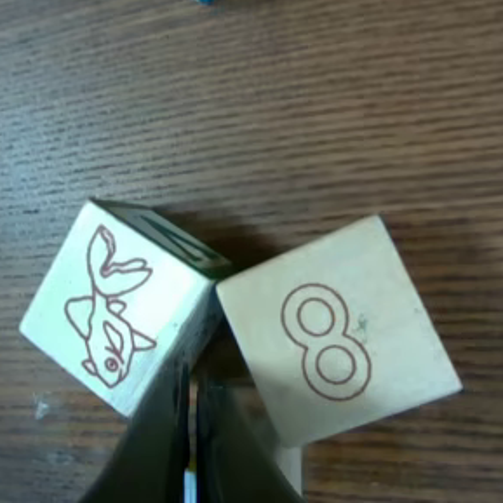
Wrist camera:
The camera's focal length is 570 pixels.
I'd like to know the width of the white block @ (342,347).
It's about 2.9 centimetres across.

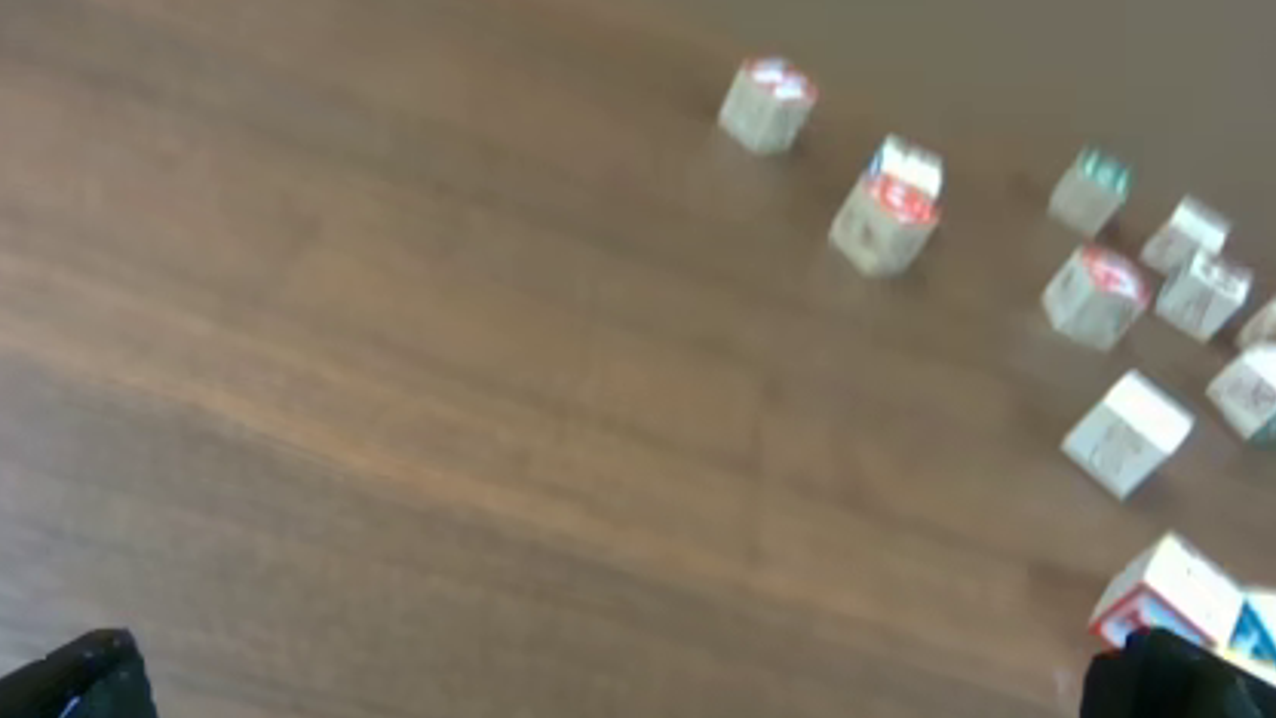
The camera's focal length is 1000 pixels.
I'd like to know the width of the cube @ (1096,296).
It's about 3.7 centimetres across.

